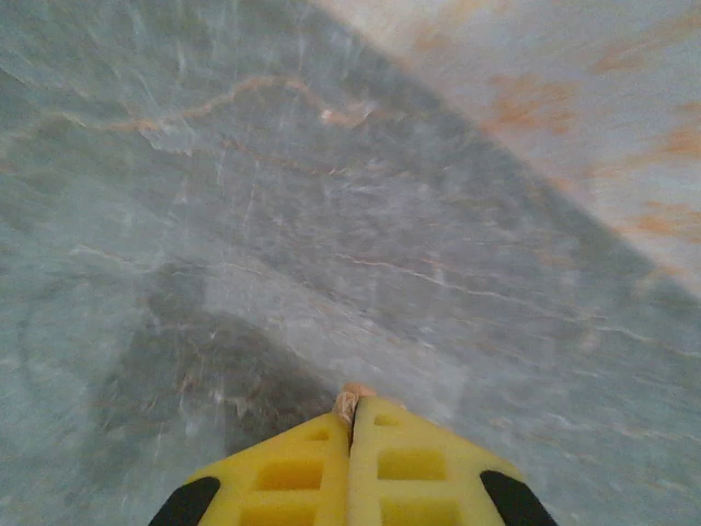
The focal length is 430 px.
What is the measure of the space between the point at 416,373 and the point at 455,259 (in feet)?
0.24

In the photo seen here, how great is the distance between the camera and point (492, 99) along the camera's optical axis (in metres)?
0.26

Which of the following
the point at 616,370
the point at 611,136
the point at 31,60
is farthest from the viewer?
the point at 616,370

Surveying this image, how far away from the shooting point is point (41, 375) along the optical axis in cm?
19.0

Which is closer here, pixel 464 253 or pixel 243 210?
pixel 243 210

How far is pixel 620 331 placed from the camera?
0.33m

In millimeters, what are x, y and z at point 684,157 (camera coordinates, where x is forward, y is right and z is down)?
(240, 190, -60)

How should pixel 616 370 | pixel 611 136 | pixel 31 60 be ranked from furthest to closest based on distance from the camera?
pixel 616 370, pixel 611 136, pixel 31 60

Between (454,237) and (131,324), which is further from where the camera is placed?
(454,237)

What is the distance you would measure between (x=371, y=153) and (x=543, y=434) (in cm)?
22.1

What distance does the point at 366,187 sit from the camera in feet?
0.83

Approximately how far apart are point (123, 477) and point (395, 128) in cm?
23.4

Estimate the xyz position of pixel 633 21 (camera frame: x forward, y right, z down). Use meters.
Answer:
(0.183, 0.124, -0.104)

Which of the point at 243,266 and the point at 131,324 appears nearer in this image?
the point at 131,324

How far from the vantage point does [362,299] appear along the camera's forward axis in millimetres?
248

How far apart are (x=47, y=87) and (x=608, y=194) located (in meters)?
0.34

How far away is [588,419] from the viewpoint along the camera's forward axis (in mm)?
309

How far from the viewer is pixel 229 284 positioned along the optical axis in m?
0.22

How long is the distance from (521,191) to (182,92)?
22.1 cm

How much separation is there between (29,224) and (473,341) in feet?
0.81

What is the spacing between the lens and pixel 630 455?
323mm

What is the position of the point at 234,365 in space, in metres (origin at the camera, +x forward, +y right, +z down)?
(0.220, -0.056, 0.052)

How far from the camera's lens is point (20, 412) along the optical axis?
0.611 ft
